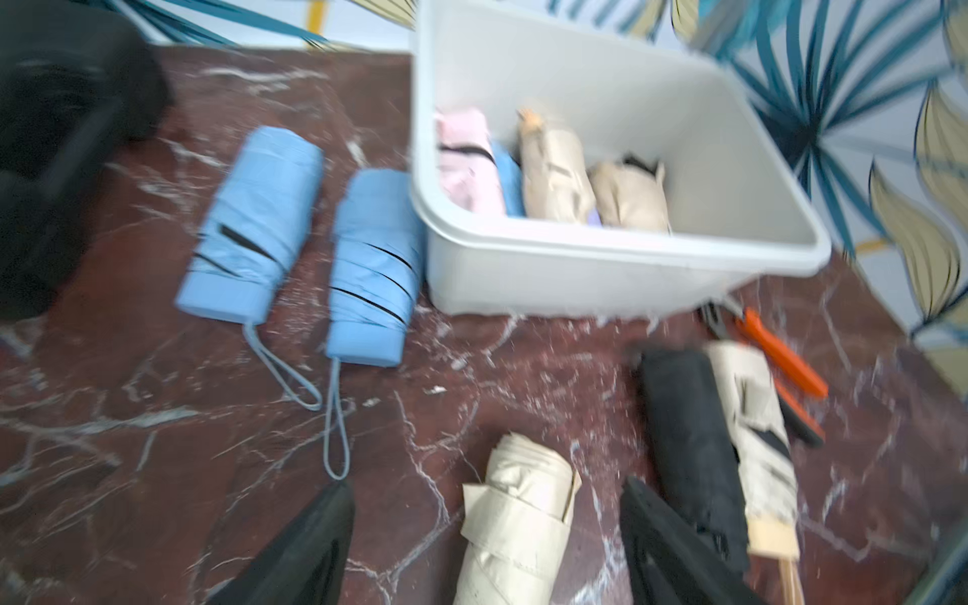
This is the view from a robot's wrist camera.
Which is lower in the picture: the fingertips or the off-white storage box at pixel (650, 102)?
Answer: The fingertips are lower in the picture.
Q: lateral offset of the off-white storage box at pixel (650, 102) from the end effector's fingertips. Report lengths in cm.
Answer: Around 17.0 centimeters to the right.
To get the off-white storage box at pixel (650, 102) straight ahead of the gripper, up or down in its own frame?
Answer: The gripper should go up.
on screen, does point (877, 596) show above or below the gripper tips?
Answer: Point (877, 596) appears below the gripper tips in the camera image.
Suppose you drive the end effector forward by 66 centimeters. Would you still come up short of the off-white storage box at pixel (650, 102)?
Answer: no
